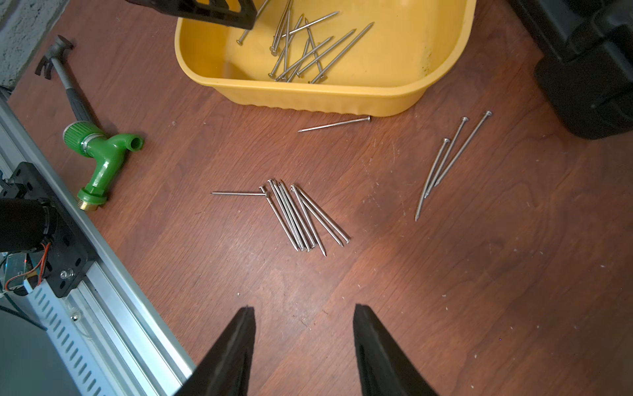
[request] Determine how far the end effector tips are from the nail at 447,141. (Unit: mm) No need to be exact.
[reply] 188
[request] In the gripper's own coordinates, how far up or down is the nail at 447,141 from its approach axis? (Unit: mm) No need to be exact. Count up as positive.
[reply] 39
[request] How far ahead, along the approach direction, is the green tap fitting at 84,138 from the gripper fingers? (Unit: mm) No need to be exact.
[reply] 208
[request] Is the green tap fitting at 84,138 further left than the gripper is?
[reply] Yes
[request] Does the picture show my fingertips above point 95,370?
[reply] Yes
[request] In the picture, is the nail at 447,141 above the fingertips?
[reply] Yes
